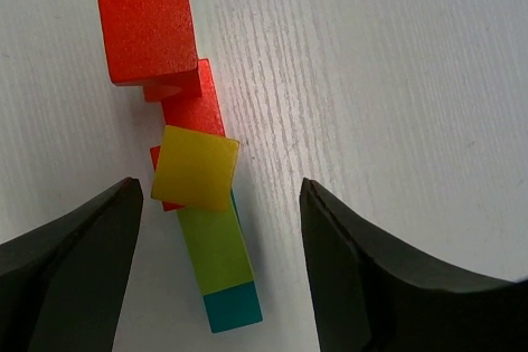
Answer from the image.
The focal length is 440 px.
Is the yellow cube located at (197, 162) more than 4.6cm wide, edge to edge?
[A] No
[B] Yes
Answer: A
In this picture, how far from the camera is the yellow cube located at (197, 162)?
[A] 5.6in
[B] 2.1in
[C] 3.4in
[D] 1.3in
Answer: A
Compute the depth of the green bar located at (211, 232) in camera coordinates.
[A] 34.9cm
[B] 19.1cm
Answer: B
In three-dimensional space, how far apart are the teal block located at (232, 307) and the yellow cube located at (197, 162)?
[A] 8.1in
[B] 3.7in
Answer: B
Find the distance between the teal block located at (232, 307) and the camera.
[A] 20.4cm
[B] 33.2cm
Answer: A
